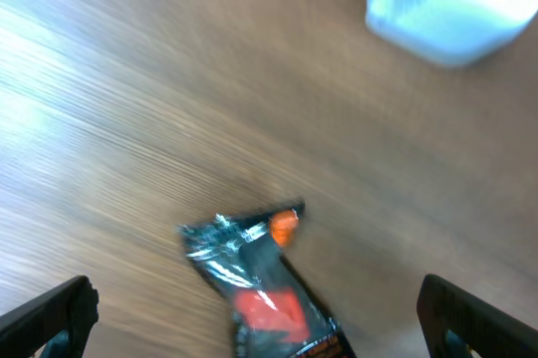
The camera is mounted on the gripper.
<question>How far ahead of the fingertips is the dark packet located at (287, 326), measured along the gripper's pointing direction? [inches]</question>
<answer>about 2.8 in</answer>
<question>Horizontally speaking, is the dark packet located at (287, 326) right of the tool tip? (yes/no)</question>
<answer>yes</answer>
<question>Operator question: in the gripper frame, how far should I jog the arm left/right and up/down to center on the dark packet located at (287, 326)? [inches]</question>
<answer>0.8 in right, then 4.0 in down</answer>
